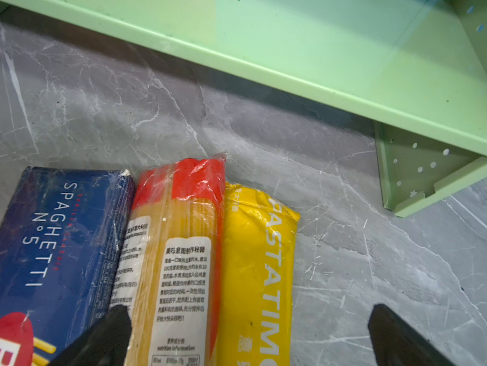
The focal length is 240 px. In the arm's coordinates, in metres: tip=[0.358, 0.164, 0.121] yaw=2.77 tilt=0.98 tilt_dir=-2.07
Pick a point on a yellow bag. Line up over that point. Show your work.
Yellow bag: pixel (259, 222)
Going straight down, the gripper lands at: (228, 317)
Gap right in the picture ≈ 0.025 m
Gap up in the picture ≈ 0.067 m
Picture right, in the arm's axes = (cos(yaw), sin(yaw)) = (cos(2.77), sin(2.77)) = (-0.932, 0.363)
Picture up, in the arm's axes = (-sin(yaw), cos(yaw)) = (-0.363, -0.932)
Move = gap right × picture right + gap up × picture up = 0.025 × (-0.932, 0.363) + 0.067 × (-0.363, -0.932) = (-0.048, -0.053) m
Goal = tip + move = (0.358, 0.164) + (-0.048, -0.053) = (0.310, 0.111) m
Length of the move = √((-0.048)² + (-0.053)²) = 0.072 m
Lined up before the move (within 0.02 m)? 0.072 ≥ 0.02, so no
